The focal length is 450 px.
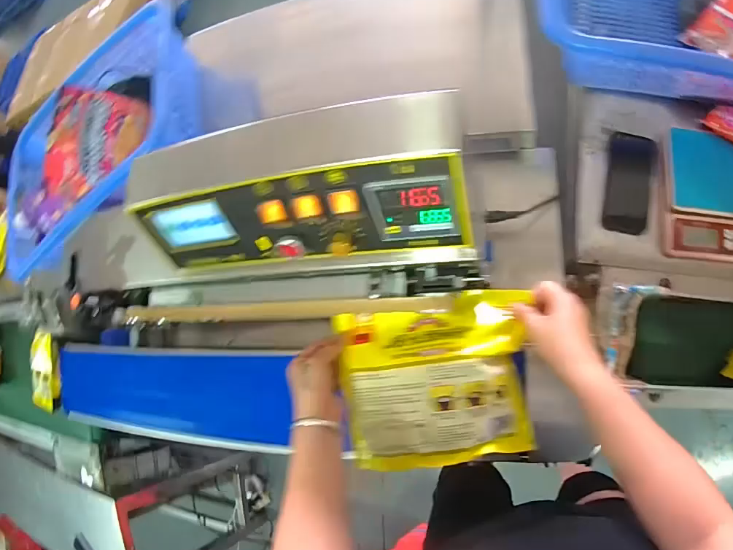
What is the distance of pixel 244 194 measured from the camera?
1.434 feet

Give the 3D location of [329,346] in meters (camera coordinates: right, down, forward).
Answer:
(-0.049, 0.090, 0.572)

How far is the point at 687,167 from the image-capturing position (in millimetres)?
572

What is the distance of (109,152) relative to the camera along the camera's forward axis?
28.57 inches

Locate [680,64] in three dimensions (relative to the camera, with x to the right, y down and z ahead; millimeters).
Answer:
(439, -331, 491)

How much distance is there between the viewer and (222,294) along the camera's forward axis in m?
0.59

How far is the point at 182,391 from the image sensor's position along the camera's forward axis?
3.314 ft

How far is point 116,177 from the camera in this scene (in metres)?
0.67

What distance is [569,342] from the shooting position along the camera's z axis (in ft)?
1.40

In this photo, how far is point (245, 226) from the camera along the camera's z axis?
1.540 ft

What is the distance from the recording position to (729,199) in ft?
1.76

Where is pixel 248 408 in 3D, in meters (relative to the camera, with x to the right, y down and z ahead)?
(-0.287, 0.301, 0.995)

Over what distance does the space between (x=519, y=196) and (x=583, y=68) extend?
23.9cm
